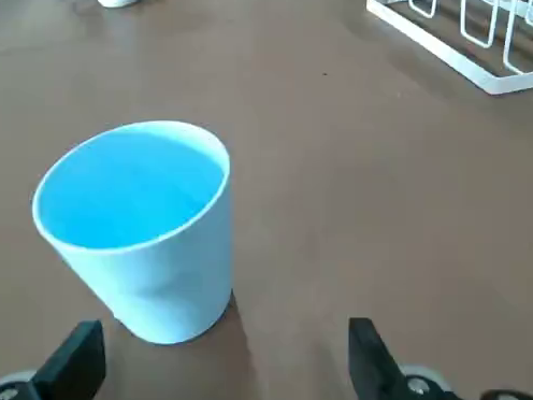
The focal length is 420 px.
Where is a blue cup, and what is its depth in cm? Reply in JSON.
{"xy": [130, 206], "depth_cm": 20.3}
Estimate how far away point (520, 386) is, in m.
0.168
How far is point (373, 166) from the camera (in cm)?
28.1
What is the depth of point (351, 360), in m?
0.133
